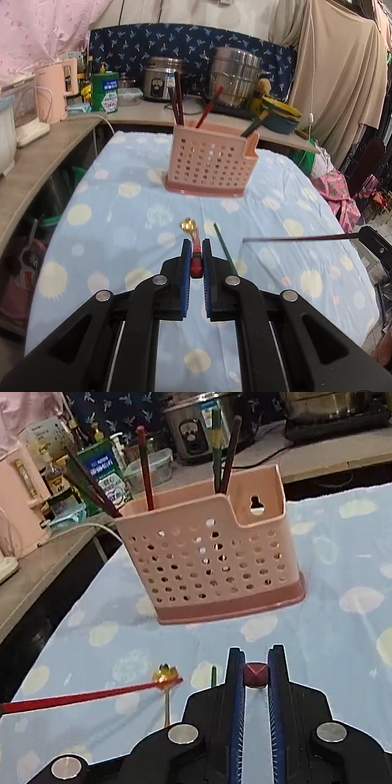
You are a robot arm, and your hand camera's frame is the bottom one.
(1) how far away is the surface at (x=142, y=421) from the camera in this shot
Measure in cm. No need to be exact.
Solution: 135 centimetres
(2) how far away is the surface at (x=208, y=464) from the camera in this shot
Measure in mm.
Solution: 1046 millimetres
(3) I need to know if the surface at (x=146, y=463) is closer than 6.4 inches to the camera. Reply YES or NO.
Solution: NO
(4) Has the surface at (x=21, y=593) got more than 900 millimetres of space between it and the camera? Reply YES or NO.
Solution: NO
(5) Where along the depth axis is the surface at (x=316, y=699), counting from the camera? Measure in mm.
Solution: 89 millimetres
